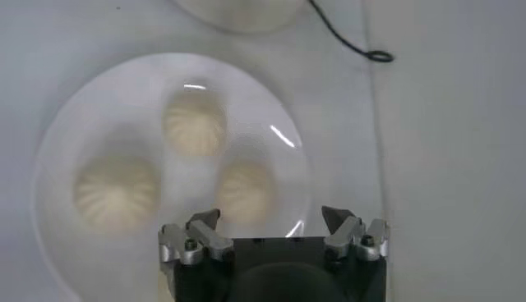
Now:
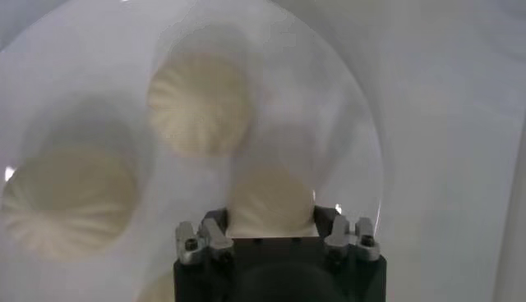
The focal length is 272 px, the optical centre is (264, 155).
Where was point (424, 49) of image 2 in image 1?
[316, 88]
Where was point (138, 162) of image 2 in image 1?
[156, 165]
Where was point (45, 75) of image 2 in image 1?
[96, 109]
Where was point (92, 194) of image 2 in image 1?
[141, 178]
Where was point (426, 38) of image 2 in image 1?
[316, 81]
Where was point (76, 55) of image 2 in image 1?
[115, 96]
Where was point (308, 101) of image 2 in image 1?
[258, 119]
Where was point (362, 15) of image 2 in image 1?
[279, 70]
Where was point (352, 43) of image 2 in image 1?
[276, 85]
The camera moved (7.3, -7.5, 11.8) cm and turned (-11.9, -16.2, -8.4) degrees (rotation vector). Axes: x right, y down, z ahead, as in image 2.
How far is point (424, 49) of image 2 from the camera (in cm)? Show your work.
Match in image 1: (316, 88)
Lens distortion: small
Corrected for the turn = (316, 88) rotated by (11.9, 16.2, 8.4) degrees = (427, 29)
Parallax in y = 29 - 49 = -20 px
Pixels from centre = 29 - 155 = -126 px
Depth = (focal length * move down - pixels from centre * move ahead) / parallax = (272 * (-7.5) - (-126) * 11.8) / (-20) = (-2040 - (-1486.8)) / (-20) = -553.2 / (-20) = 27.7 cm
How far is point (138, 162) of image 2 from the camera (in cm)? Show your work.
Match in image 1: (156, 165)
Lens distortion: small
Corrected for the turn = (156, 165) rotated by (11.9, 16.2, 8.4) degrees = (241, 99)
Parallax in x = 241 - 138 = 103 px
Pixels from centre = 241 - 264 = -23 px
Depth = (focal length * move right - pixels from centre * move ahead) / parallax = (272 * 7.3 - (-23) * 11.8) / 103 = (1985.6 - (-271.4)) / 103 = 2257 / 103 = 21.9 cm
